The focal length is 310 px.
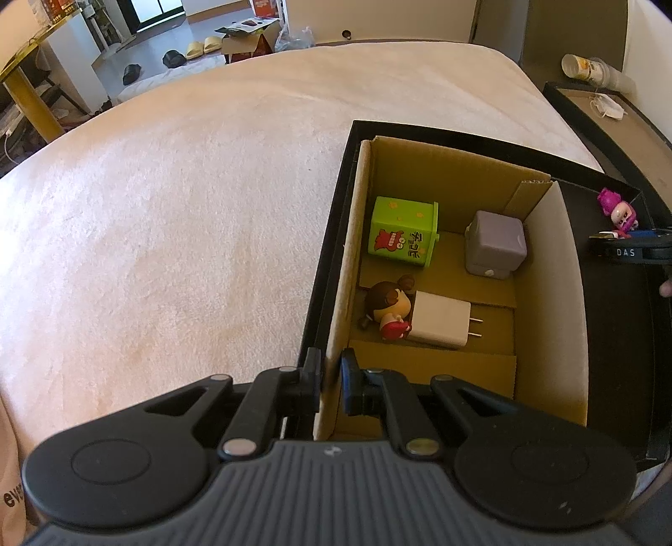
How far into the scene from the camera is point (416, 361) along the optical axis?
21.9cm

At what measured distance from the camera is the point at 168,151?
1.192 feet

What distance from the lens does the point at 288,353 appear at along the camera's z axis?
242mm

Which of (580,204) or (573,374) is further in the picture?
(580,204)

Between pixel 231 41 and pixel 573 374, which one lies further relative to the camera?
pixel 231 41

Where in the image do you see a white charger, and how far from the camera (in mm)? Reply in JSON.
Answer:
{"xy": [441, 318], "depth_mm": 220}

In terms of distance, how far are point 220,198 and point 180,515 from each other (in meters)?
0.324

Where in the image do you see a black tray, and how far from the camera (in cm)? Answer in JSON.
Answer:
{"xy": [331, 234], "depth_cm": 25.8}

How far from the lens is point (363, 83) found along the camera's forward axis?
387 millimetres

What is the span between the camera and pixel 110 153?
38.4 cm

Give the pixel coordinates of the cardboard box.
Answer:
(338, 303)

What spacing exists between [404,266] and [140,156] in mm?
397

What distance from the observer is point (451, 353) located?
219mm

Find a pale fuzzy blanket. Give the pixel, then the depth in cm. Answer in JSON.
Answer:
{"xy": [189, 209], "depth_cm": 31.4}

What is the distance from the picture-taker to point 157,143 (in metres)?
0.374

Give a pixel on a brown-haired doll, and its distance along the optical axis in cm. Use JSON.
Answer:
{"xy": [388, 308], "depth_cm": 22.0}

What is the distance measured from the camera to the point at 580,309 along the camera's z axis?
144 millimetres

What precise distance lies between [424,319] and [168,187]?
32.4 centimetres

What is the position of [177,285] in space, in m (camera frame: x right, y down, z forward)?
(-0.147, 0.004, 0.273)

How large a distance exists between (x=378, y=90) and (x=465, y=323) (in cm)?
34.3

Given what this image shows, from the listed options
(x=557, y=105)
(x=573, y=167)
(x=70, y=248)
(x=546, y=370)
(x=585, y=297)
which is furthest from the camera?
(x=557, y=105)

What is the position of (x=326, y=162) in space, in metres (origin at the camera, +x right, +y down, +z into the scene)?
(-0.006, -0.131, 0.328)

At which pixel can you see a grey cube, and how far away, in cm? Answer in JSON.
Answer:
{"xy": [496, 246], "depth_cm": 21.4}
